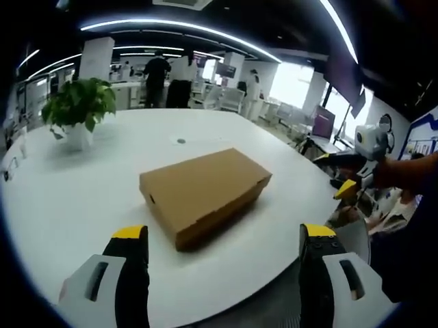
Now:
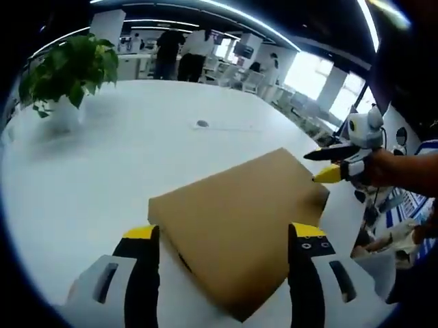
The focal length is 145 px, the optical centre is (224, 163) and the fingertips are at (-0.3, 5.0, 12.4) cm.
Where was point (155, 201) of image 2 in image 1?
[144, 175]
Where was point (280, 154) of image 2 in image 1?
[233, 152]
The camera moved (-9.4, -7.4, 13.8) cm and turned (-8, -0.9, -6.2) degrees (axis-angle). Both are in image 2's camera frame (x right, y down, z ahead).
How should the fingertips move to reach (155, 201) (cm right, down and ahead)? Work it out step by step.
Match in image 1: (144, 175)
Lens distortion: noticeable, but triangulation still works here
With the camera's turn undone = (144, 175) rotated by (8, 0.9, 6.2) degrees = (147, 146)
Disparity in y = 146 - 201 = -55 px
Pixels from centre = 146 - 163 = -17 px
Depth = (focal length * move down - pixels from centre * move ahead) / disparity = (145 * (-7.4) - (-17) * 13.8) / (-55) = (-1073 - (-234.6)) / (-55) = -838.4 / (-55) = 15.2 cm
Right of the camera: about -8.1 cm
Down from the camera: about 4.5 cm
From the fingertips = (right, down, depth) - fingertips = (-8.1, 4.5, 15.2) - (-0.3, 5.0, 12.4) = (-7.8, -0.5, 2.8) cm
Would closing now pinch that exact spot? no
